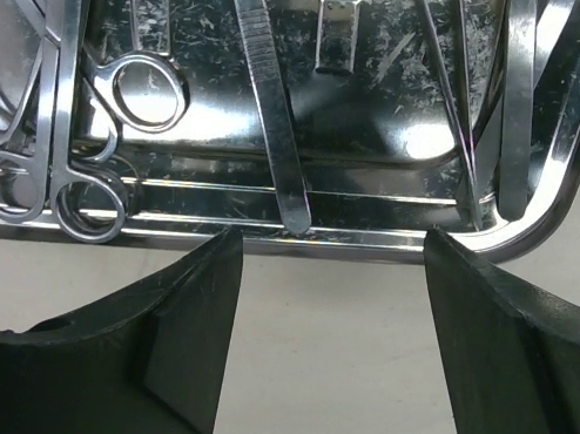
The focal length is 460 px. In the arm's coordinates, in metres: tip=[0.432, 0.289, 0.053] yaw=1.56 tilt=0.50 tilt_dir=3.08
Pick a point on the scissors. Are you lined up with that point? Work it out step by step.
Scissors: pixel (62, 180)
Going straight down, the gripper lands at: (331, 201)
Offset right in the picture ≈ -0.096 m
Offset up in the picture ≈ 0.013 m
Picture right, in the arm's axes = (cos(yaw), sin(yaw)) = (cos(1.56), sin(1.56)) = (0.011, 1.000)
Picture up, in the arm's axes = (-sin(yaw), cos(yaw)) = (-1.000, 0.011)
Move = offset right × picture right + offset up × picture up = -0.096 × (0.011, 1.000) + 0.013 × (-1.000, 0.011) = (-0.014, -0.096) m
New position = tip + move = (0.432, 0.289) + (-0.014, -0.096) = (0.418, 0.193) m
Length of the move = √((-0.014)² + (-0.096)²) = 0.097 m
Lined up (within 0.02 m)? 0.097 ≥ 0.02, so no
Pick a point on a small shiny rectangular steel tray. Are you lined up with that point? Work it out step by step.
Small shiny rectangular steel tray: pixel (378, 150)
Going straight down, the gripper lands at: (331, 201)
Offset right in the picture ≈ 0.017 m
Offset up in the picture ≈ 0.021 m
Picture right, in the arm's axes = (cos(yaw), sin(yaw)) = (cos(1.56), sin(1.56)) = (0.011, 1.000)
Picture up, in the arm's axes = (-sin(yaw), cos(yaw)) = (-1.000, 0.011)
Move = offset right × picture right + offset up × picture up = 0.017 × (0.011, 1.000) + 0.021 × (-1.000, 0.011) = (-0.021, 0.017) m
New position = tip + move = (0.432, 0.289) + (-0.021, 0.017) = (0.411, 0.306) m
Length of the move = √((-0.021)² + 0.017²) = 0.027 m
Lined up (within 0.02 m)? 0.027 ≥ 0.02, so no
